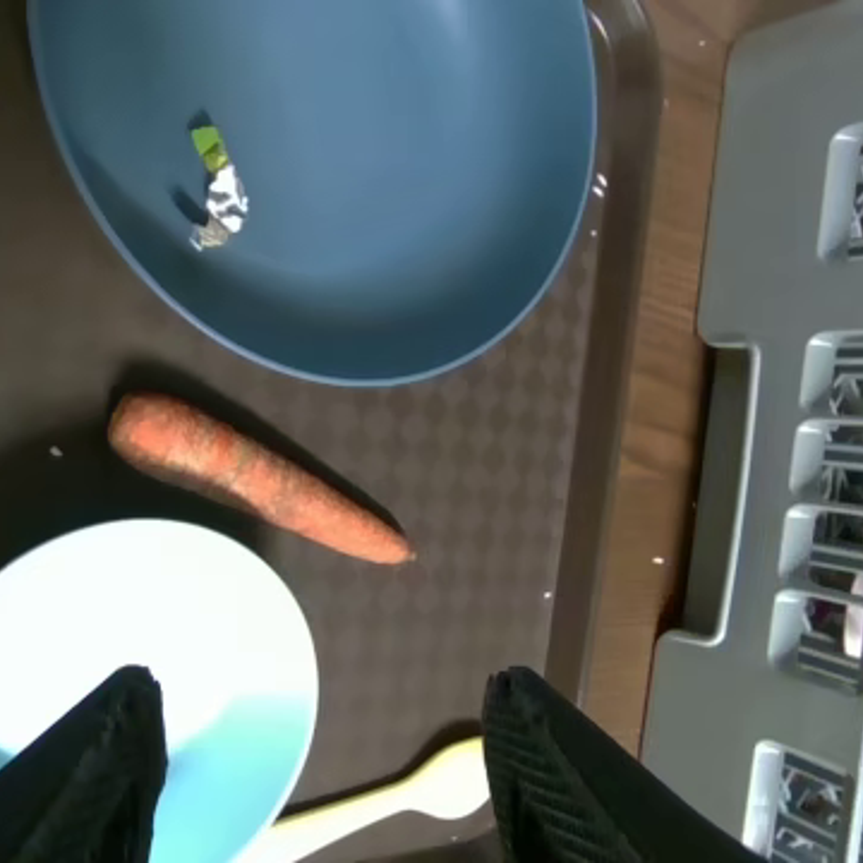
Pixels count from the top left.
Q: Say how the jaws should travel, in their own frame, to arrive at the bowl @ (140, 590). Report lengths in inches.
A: Left 2.3 inches; down 3.4 inches; forward 5.3 inches
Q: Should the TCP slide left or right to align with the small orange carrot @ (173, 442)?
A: Left
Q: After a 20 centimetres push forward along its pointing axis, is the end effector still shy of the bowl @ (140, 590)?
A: No
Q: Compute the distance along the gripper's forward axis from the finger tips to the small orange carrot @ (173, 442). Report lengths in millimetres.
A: Approximately 149 millimetres
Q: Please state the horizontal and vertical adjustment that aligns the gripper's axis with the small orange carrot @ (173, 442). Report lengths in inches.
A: Left 1.8 inches; down 1.5 inches
